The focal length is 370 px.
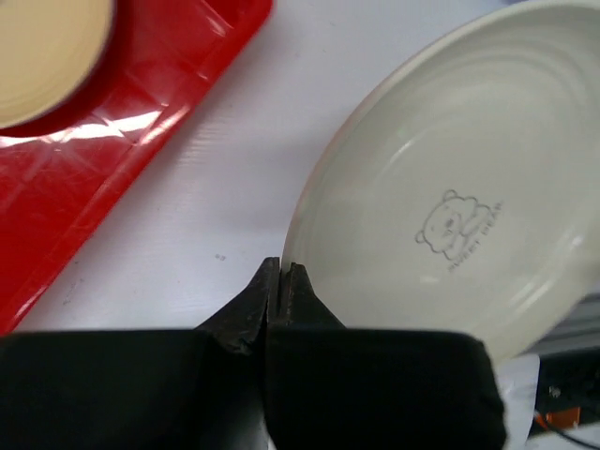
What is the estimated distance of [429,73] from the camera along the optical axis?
0.440 ft

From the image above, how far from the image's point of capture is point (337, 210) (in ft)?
0.499

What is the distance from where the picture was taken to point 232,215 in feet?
1.058

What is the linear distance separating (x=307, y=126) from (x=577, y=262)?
0.720 ft

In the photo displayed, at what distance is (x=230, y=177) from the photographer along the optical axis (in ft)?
1.038

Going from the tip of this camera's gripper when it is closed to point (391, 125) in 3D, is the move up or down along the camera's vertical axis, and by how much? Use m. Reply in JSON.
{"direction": "up", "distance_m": 0.057}

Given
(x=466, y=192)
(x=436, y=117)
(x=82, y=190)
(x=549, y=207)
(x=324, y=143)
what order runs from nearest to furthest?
1. (x=436, y=117)
2. (x=466, y=192)
3. (x=549, y=207)
4. (x=82, y=190)
5. (x=324, y=143)

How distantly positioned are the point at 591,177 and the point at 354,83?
0.647 feet

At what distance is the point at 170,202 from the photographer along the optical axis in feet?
1.013

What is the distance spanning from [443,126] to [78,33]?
0.814ft

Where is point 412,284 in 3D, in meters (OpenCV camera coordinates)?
(0.059, 0.029, 0.192)

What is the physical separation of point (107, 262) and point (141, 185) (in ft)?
0.236

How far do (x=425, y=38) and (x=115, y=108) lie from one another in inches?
10.72

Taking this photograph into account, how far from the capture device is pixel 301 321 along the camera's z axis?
0.278ft

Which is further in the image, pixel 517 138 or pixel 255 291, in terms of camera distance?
pixel 517 138

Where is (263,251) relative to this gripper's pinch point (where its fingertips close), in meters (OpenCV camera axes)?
(-0.027, 0.004, 0.186)

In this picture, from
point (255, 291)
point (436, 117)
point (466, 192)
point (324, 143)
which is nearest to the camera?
point (255, 291)

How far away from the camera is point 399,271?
18.6 centimetres

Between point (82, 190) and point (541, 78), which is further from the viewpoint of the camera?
point (82, 190)

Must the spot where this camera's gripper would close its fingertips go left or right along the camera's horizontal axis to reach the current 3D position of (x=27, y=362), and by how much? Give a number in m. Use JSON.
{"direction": "left", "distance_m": 0.018}

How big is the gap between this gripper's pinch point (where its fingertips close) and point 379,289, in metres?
0.059

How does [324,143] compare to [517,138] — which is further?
[324,143]

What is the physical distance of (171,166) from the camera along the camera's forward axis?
304 millimetres

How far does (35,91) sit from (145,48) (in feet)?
0.272

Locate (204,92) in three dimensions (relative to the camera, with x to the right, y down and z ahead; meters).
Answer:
(-0.059, -0.085, 0.229)

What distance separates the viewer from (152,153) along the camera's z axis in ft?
0.750

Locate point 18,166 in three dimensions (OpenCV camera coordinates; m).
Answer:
(-0.213, -0.047, 0.276)
